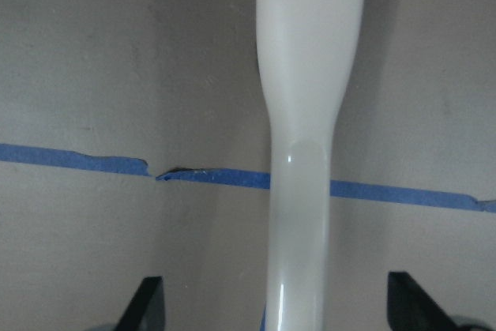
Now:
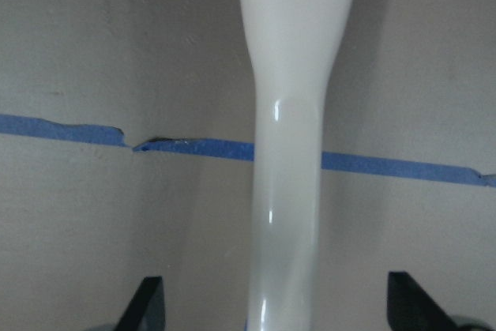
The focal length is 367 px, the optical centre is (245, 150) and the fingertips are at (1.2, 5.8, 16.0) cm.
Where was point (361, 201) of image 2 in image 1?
[366, 226]
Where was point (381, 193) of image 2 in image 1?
[384, 218]
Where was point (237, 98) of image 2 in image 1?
[251, 132]
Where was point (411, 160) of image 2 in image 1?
[411, 188]
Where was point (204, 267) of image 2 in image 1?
[218, 287]
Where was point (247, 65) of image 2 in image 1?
[261, 104]
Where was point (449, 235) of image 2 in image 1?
[449, 257]
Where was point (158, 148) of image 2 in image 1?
[179, 177]
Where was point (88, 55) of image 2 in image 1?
[118, 95]
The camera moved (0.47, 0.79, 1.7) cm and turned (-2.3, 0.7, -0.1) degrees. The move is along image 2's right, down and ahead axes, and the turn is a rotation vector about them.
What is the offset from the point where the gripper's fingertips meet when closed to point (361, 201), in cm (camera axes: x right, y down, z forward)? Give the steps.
Match in image 1: (366, 226)
Lens distortion: small, but there's too little parallax to triangulate reliably
Depth by eye ≈ 20.3 cm
Right of the camera = (x - centre x) * depth / focal length = (361 - 245) * 20.3 / 367 = 6.4 cm
Down from the camera = (y - centre y) * depth / focal length = (201 - 150) * 20.3 / 367 = 2.8 cm
From the fingertips = (right, down, depth) - fingertips = (6.4, 2.8, 20.3) - (1.2, 5.8, 16.0) = (5.2, -3.0, 4.3) cm
If I closed now, would that point be between the fingertips? no
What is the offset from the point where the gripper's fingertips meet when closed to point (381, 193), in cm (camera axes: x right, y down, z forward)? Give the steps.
Match in image 1: (384, 218)
Lens distortion: small
Corrected for the turn = (384, 218) rotated by (2.3, -0.7, 0.1) degrees = (378, 203)
Shift in y = 203 - 193 = 10 px
Pixels from centre = 203 - 150 = 53 px
Depth = (focal length * move down - pixels from centre * move ahead) / shift = (367 * 0.79 - 53 * 1.7) / 10 = (289.93 - 90.1) / 10 = 199.83 / 10 = 20.0 cm
Right of the camera = (x - centre x) * depth / focal length = (381 - 245) * 20.0 / 367 = 7.4 cm
Down from the camera = (y - centre y) * depth / focal length = (193 - 150) * 20.0 / 367 = 2.3 cm
From the fingertips = (right, down, depth) - fingertips = (7.4, 2.3, 20.0) - (1.2, 5.8, 16.0) = (6.2, -3.5, 4.0) cm
If I closed now, would that point be between the fingertips? no
